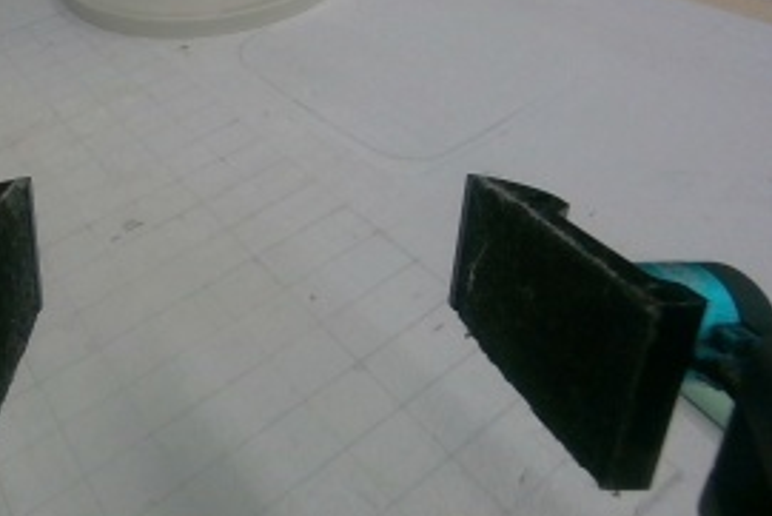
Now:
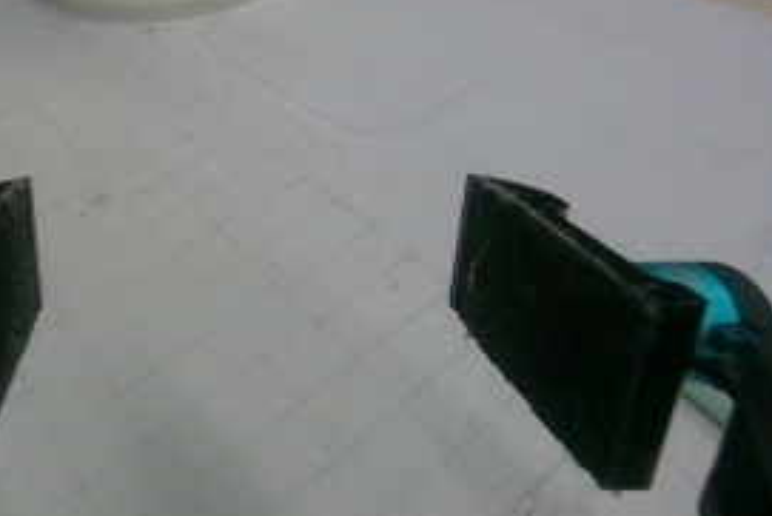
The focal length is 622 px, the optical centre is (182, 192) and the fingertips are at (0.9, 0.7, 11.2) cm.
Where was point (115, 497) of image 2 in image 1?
out of view
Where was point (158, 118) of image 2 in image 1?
[191, 139]
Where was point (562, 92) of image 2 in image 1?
[613, 122]
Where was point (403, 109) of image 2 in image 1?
[445, 136]
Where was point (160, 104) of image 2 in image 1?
[194, 124]
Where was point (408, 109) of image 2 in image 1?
[451, 136]
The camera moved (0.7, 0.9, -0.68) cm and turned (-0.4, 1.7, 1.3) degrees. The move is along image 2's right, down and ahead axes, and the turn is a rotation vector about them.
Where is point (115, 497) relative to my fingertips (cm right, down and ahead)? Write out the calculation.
In image 1: out of view, so can't triangulate
Estimated depth ≈ 18.2 cm
Right of the camera = (x - centre x) · depth / focal length = (115 - 182) · 18.2 / 622 = -2.0 cm
Down from the camera = (y - centre y) · depth / focal length = (497 - 192) · 18.2 / 622 = 8.9 cm
Offset = (right, down, depth) - fingertips = (-2.0, 8.9, 18.2) - (0.9, 0.7, 11.2) = (-2.9, 8.2, 7.0) cm
Between the fingers? no
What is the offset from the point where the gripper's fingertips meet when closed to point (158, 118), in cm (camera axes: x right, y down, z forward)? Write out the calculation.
In image 1: (191, 139)
Lens distortion: small
With the camera's turn undone = (191, 139) rotated by (0.4, -1.7, -1.3) degrees = (171, 135)
Disparity in y = 135 - 118 = 17 px
Pixels from centre = 135 - 192 = -57 px
Depth = (focal length · move down - pixels from centre · move ahead) / disparity = (622 · 0.9 - (-57) · (-0.68)) / 17 = (559.8 - 38.76) / 17 = 521.04 / 17 = 30.6 cm
Right of the camera = (x - centre x) · depth / focal length = (158 - 182) · 30.6 / 622 = -1.2 cm
Down from the camera = (y - centre y) · depth / focal length = (118 - 192) · 30.6 / 622 = -3.6 cm
Offset = (right, down, depth) - fingertips = (-1.2, -3.6, 30.6) - (0.9, 0.7, 11.2) = (-2.1, -4.3, 19.4) cm
Between the fingers? no
